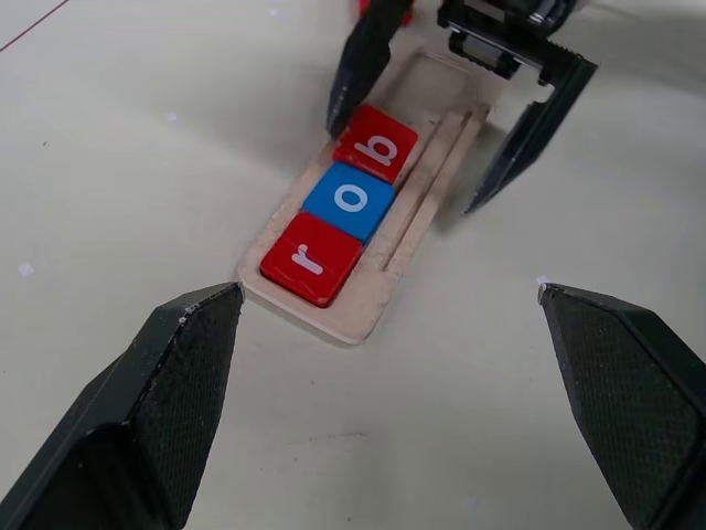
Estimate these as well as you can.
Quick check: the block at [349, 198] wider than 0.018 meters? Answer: yes
